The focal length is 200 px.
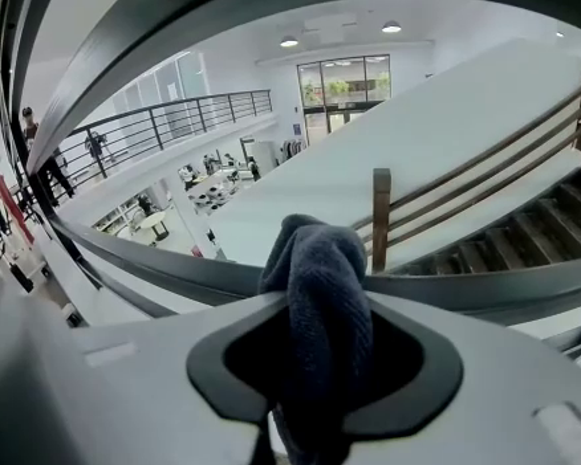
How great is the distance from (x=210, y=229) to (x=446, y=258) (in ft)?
16.192

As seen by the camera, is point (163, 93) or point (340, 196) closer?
point (340, 196)

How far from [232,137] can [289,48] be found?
384.8 centimetres

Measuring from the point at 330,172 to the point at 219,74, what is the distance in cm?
533.4

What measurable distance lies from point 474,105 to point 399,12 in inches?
209.91

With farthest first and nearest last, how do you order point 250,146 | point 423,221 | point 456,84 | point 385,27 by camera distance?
1. point 250,146
2. point 385,27
3. point 423,221
4. point 456,84

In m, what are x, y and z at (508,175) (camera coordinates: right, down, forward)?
(1.731, -0.385, 0.991)

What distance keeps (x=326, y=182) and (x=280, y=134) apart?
6.975 m

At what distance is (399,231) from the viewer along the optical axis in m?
1.689

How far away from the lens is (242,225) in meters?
2.448

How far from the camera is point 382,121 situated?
3.945 ft

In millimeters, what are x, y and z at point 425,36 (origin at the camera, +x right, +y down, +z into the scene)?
(3821, -5841, 3370)

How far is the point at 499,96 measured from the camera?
0.717 metres

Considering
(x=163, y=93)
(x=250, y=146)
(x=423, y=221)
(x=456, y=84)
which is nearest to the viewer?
(x=456, y=84)

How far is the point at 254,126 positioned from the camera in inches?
230.38

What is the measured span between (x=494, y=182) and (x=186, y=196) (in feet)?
16.267

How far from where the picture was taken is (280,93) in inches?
259.38

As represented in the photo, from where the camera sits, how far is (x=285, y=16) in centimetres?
374.3

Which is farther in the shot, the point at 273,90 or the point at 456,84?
the point at 273,90

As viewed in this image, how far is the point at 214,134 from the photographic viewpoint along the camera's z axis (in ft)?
14.556

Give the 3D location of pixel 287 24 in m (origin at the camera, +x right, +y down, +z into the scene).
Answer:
(-0.430, -5.985, 4.072)

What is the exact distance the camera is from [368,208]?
169.6 cm

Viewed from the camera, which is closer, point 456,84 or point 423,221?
point 456,84
